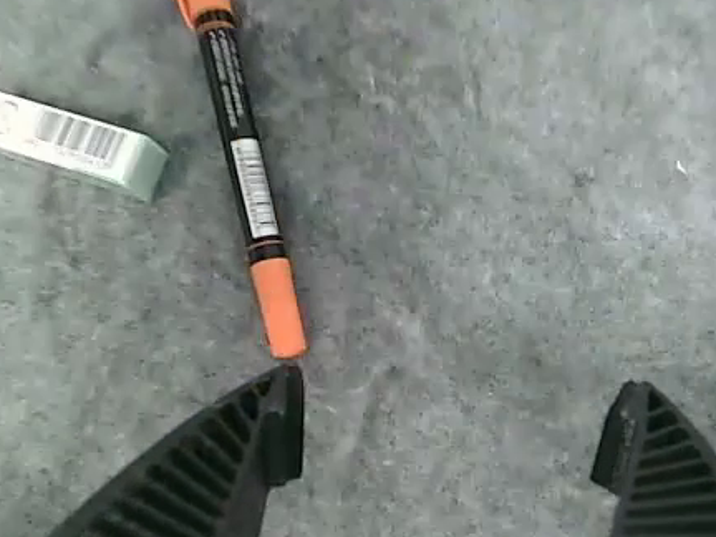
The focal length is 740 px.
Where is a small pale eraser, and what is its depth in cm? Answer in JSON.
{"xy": [60, 143], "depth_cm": 20.7}
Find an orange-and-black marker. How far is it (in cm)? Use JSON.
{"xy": [236, 151], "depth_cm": 20.6}
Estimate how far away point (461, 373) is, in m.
0.192
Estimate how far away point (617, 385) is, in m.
0.185
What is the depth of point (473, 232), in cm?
19.9
